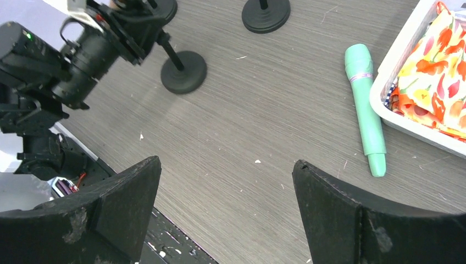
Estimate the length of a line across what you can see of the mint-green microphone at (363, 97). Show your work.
Real size ≈ 23.2 cm
Edges: (355, 45), (377, 176)
Apparent size = √((377 - 355)² + (176 - 45)²) = 133 px
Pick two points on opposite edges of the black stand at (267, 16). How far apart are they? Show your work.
Real size ≈ 10.7 cm
Edges: (242, 16), (288, 16)
Apparent size = 288 - 242 = 46 px
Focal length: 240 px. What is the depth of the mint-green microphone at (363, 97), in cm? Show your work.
Distance = focal length · real size / apparent size = 240 · 23.2 / 133 = 41.9 cm
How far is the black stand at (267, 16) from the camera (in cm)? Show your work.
Distance = focal length · real size / apparent size = 240 · 10.7 / 46 = 55.8 cm
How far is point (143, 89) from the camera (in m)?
0.591
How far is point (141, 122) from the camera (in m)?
0.562
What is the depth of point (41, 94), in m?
0.330
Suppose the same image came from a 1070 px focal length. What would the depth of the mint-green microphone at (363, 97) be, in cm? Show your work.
Distance = focal length · real size / apparent size = 1070 · 23.2 / 133 = 186.6 cm
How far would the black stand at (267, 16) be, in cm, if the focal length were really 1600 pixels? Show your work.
Distance = focal length · real size / apparent size = 1600 · 10.7 / 46 = 372.2 cm
